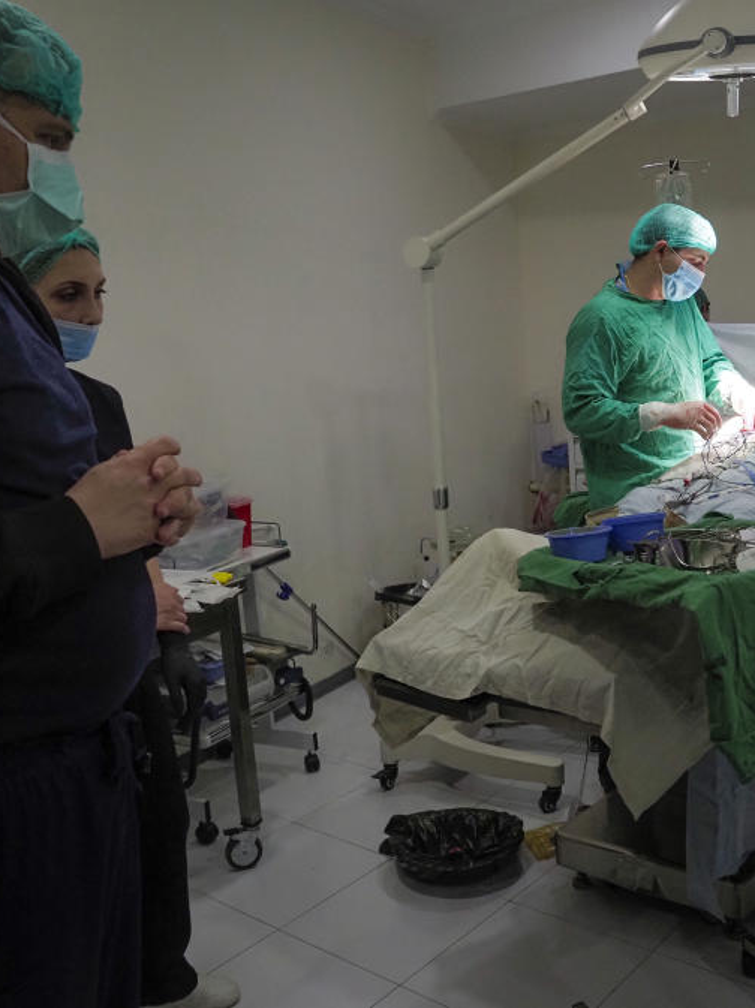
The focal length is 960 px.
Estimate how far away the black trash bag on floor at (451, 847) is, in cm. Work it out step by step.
Endpoints: (378, 847), (522, 847)
Physical size ≈ 38.2 cm
Size in pixels = 522 − 378 = 144 px
Distance from the camera = focal length × physical size ÷ size in pixels = 960 × 38.2 ÷ 144 = 254.7 cm
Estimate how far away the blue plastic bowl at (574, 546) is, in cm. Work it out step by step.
Endpoints: (547, 543), (610, 543)
Physical size ≈ 11.7 cm
Size in pixels = 610 − 547 = 63 px
Distance from the camera = focal length × physical size ÷ size in pixels = 960 × 11.7 ÷ 63 = 178.3 cm
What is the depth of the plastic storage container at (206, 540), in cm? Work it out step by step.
Endpoints: (158, 558), (242, 538)
Physical size ≈ 26.5 cm
Size in pixels = √((242 − 158)² + (558 − 538)²) = 86 px
Distance from the camera = focal length × physical size ÷ size in pixels = 960 × 26.5 ÷ 86 = 295.8 cm
